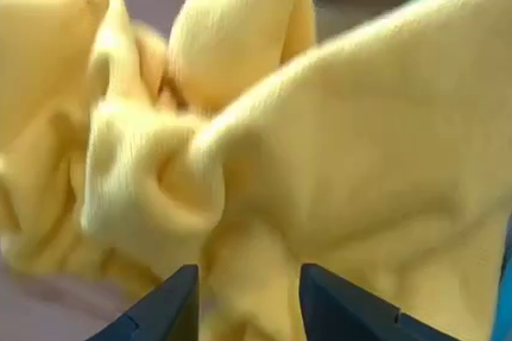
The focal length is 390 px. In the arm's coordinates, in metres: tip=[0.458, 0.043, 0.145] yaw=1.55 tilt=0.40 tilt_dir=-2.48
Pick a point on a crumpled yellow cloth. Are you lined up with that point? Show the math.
Crumpled yellow cloth: pixel (283, 189)
Where the gripper would land: (273, 258)
Gap right in the picture ~ 0.004 m
Gap up in the picture ~ 0.026 m
Picture right, in the arm's axes = (cos(yaw), sin(yaw)) = (cos(1.55), sin(1.55)) = (0.021, 1.000)
Picture up, in the arm's axes = (-sin(yaw), cos(yaw)) = (-1.000, 0.021)
Move = gap right * picture right + gap up * picture up = 0.004 * (0.021, 1.000) + 0.026 * (-1.000, 0.021) = (-0.026, 0.005) m
Target = tip + move = (0.458, 0.043) + (-0.026, 0.005) = (0.432, 0.048) m
Distance to move = sqrt((-0.026)**2 + 0.005**2) = 0.026 m
Lined up (within 0.02 m)? 0.026 >= 0.02, so no
